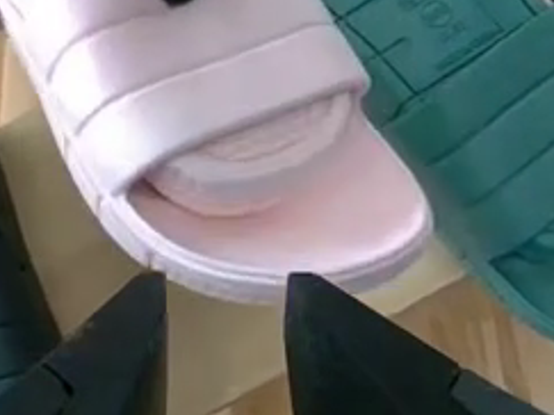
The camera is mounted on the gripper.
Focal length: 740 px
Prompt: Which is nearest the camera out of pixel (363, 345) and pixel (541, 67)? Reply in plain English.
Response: Should be pixel (363, 345).

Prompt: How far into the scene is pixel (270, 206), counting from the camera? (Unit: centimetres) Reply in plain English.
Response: Maybe 22.5 centimeters.

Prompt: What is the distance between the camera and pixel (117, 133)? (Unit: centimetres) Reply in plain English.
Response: Its depth is about 20.4 centimeters.

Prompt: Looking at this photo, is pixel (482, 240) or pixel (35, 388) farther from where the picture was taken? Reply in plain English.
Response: Farther: pixel (482, 240)

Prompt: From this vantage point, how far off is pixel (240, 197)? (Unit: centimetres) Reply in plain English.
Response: Its depth is about 21.7 centimeters.

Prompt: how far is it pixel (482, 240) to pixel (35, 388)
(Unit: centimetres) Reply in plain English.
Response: Roughly 29.5 centimeters.

